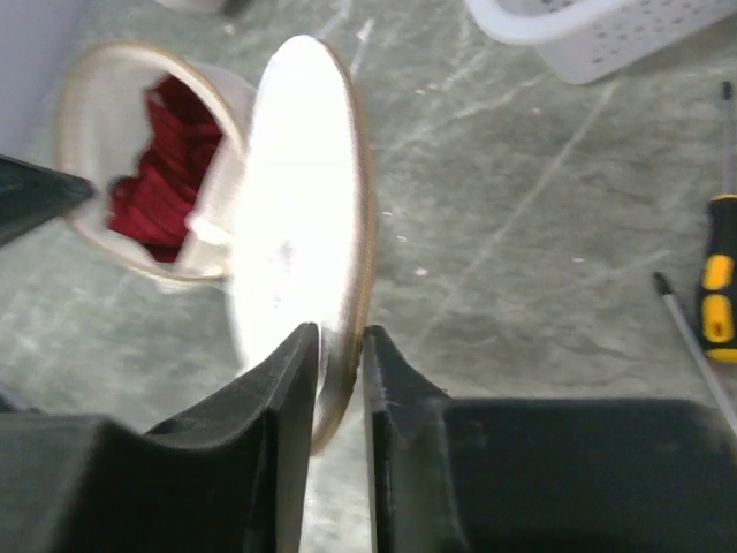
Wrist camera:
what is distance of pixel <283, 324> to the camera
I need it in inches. 7.6
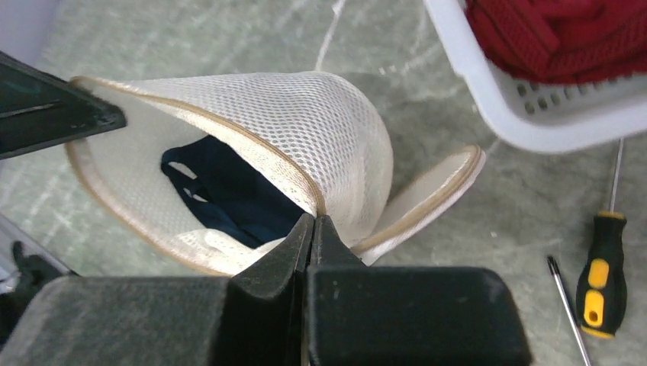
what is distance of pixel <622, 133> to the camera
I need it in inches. 6.2
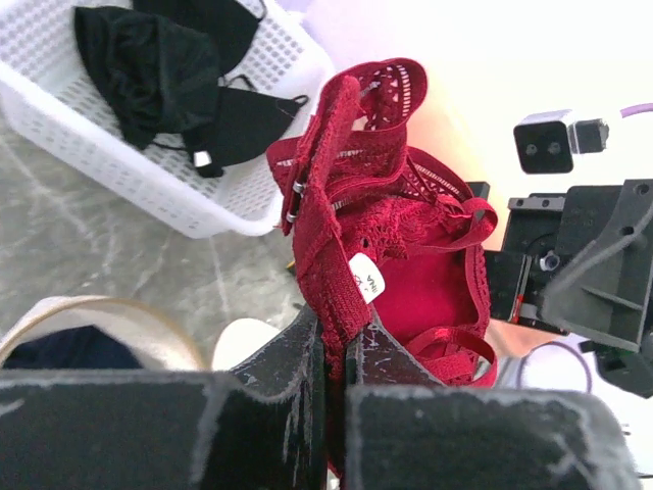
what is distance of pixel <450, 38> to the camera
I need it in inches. 27.7
